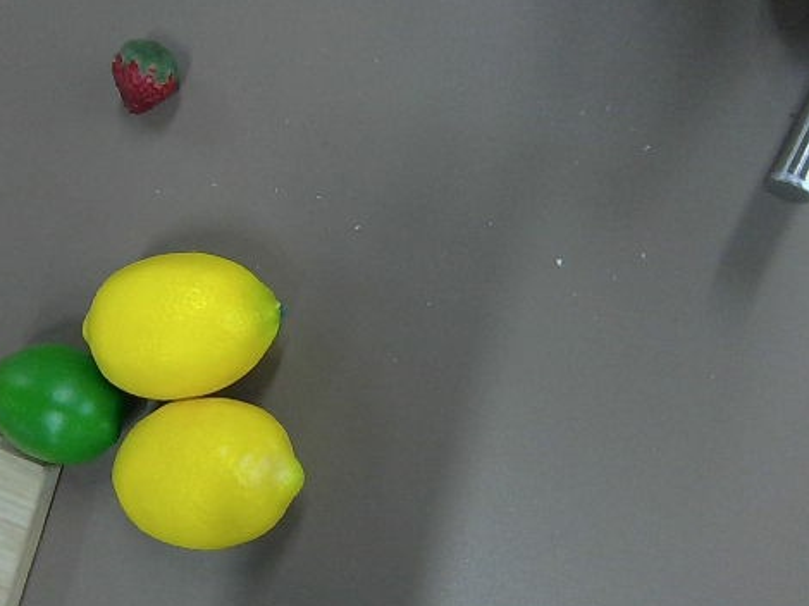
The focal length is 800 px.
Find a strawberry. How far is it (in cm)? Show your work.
Pixel: (145, 71)
Endpoints: (132, 41), (157, 103)
Span in pixels = sqrt((157 - 132)**2 + (103 - 41)**2) = 67 px
Physical span ~ 3.2 cm
Depth = focal length * physical span / span in pixels = 800 * 3.2 / 67 = 38.2 cm
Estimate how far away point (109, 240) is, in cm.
41.4
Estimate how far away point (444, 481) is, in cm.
37.4
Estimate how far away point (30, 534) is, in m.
0.399
